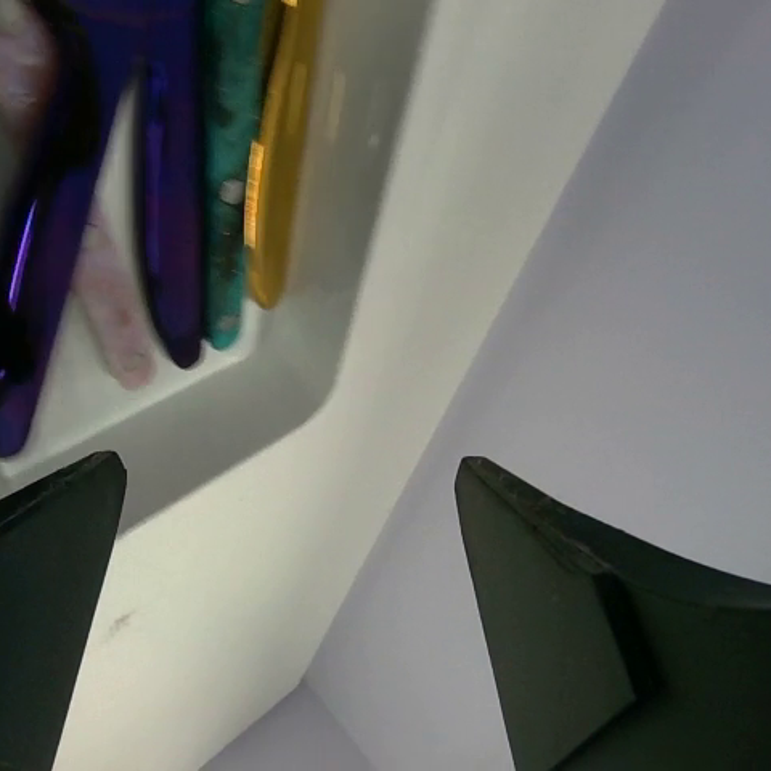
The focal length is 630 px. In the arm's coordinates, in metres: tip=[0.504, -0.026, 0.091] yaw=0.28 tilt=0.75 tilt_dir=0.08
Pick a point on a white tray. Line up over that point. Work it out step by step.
White tray: at (360, 193)
Going straight down, the gripper lands at: (151, 322)
Gap right in the image: about 0.053 m
Gap up in the image: about 0.030 m
Image right, in the arm's axes = (cos(yaw), sin(yaw)) = (cos(0.28), sin(0.28)) = (0.961, 0.276)
Image up, in the arm's axes = (-sin(yaw), cos(yaw)) = (-0.276, 0.961)
Move = gap right * image right + gap up * image up = 0.053 * (0.961, 0.276) + 0.030 * (-0.276, 0.961) = (0.043, 0.043) m
New position = tip + move = (0.504, -0.026) + (0.043, 0.043) = (0.547, 0.017) m
Length of the move = sqrt(0.043^2 + 0.043^2) = 0.061 m
Lined up already (within 0.02 m)? 0.061 >= 0.02, so no
